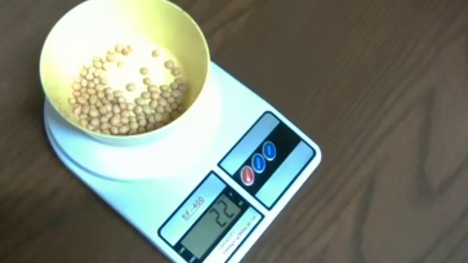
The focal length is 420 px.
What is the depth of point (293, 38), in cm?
40.3
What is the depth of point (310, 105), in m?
0.379
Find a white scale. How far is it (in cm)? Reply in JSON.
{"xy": [200, 187], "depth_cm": 32.9}
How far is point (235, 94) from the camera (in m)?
0.355
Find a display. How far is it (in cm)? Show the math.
Pixel: (212, 226)
Edge pixels: (190, 251), (233, 201)
Apparent span = √((233 − 190)² + (251 − 201)²) = 66 px
True span ≈ 5.2 cm
Distance from the camera = focal length × true span ÷ apparent span = 420 × 5.2 ÷ 66 = 33.1 cm
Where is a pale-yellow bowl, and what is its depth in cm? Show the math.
Pixel: (116, 17)
Edge pixels: (40, 68), (209, 68)
Apparent span = 209 − 40 = 169 px
True span ≈ 11.9 cm
Distance from the camera = focal length × true span ÷ apparent span = 420 × 11.9 ÷ 169 = 29.6 cm
